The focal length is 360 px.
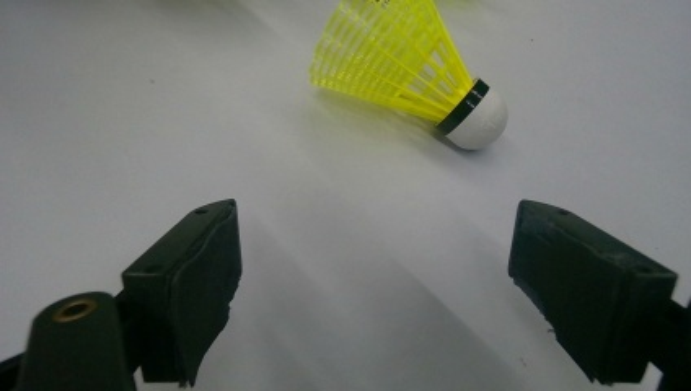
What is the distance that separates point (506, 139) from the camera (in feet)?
0.545

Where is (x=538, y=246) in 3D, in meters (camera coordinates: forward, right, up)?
(0.085, 0.047, -0.012)

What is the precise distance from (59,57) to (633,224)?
0.265 metres

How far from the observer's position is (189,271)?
6.5 centimetres

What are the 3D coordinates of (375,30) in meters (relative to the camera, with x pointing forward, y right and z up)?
(0.128, 0.011, 0.060)

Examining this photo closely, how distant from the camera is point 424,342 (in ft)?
0.363

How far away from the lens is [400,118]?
0.544 feet

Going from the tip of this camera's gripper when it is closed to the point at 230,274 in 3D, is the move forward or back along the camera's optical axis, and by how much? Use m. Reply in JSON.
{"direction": "back", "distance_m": 0.026}

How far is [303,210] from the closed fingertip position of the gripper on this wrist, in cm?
3.1

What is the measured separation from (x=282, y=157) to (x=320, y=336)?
7.2 centimetres

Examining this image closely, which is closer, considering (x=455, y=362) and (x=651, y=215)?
(x=455, y=362)

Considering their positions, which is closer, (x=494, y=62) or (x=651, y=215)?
(x=651, y=215)

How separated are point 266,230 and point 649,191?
6.64 inches

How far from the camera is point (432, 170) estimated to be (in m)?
0.151

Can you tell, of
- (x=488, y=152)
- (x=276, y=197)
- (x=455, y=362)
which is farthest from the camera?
(x=488, y=152)

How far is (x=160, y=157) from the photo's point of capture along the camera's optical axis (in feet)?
0.455

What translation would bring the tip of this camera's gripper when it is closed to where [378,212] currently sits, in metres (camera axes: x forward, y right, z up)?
(0.023, 0.004, 0.000)

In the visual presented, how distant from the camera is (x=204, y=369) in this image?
100mm

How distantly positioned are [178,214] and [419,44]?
0.354ft

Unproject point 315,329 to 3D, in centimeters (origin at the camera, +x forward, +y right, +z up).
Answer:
(10.9, -0.9, -4.2)

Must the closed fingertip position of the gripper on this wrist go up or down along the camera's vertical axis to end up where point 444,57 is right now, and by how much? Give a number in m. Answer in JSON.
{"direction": "up", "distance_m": 0.060}

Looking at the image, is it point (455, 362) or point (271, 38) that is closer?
point (455, 362)

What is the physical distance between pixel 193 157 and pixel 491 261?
4.76 inches

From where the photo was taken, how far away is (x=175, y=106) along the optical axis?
154 mm

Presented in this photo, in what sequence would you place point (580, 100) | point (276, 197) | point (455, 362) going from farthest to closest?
point (580, 100) > point (276, 197) > point (455, 362)

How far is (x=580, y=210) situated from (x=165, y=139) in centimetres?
17.5

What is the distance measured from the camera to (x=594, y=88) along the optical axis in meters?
0.197
